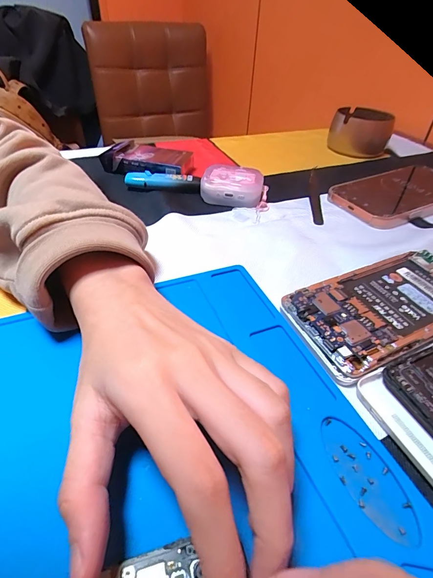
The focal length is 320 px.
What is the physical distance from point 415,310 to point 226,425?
177 millimetres

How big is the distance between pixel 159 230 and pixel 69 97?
47.83 inches

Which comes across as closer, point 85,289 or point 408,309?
point 85,289

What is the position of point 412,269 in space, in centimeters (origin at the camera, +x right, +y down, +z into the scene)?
(15.3, -1.6, 25.4)

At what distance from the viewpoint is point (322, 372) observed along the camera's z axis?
0.189 m

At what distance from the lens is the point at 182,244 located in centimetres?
30.8

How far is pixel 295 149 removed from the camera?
564 mm

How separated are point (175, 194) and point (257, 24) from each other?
675 mm

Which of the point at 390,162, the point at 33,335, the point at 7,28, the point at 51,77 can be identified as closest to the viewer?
the point at 33,335

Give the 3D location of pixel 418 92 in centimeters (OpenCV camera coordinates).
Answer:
(31.8, -30.9, 51.0)

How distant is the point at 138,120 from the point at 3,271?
43.89 inches

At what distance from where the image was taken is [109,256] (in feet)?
0.632

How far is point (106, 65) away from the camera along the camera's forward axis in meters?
1.035

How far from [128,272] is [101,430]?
3.62 inches

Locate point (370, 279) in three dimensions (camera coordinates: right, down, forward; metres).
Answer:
(0.115, -0.007, 0.243)

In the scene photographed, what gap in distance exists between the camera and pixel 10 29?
102.7cm

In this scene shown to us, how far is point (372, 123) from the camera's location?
456 millimetres

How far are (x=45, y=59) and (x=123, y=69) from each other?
306 millimetres

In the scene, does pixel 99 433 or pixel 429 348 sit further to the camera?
pixel 429 348

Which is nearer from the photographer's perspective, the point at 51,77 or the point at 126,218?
the point at 126,218

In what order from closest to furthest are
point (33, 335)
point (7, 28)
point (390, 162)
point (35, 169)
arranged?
point (33, 335) < point (35, 169) < point (390, 162) < point (7, 28)

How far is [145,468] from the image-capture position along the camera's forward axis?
148 millimetres

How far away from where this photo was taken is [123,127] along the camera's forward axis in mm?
1146
